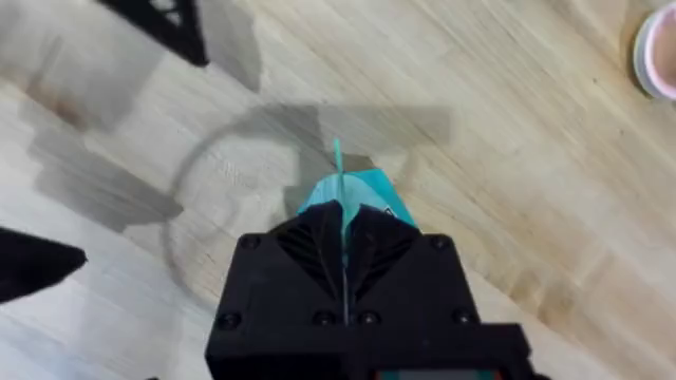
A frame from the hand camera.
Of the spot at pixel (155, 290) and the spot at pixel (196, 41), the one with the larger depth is the spot at pixel (155, 290).
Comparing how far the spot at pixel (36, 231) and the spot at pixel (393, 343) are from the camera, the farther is the spot at pixel (36, 231).
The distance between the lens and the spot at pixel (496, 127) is 31.9 cm.
